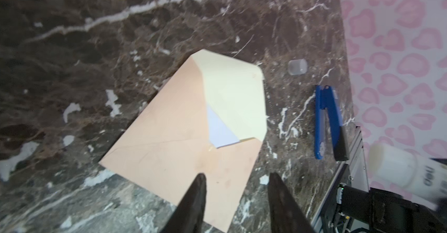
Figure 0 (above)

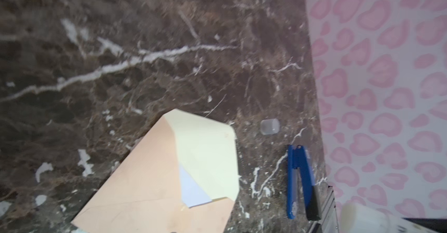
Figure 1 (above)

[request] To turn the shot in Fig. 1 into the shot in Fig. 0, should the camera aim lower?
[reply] Yes
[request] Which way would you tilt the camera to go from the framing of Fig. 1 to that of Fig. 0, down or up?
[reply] Down
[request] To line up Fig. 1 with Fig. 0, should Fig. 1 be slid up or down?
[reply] Up
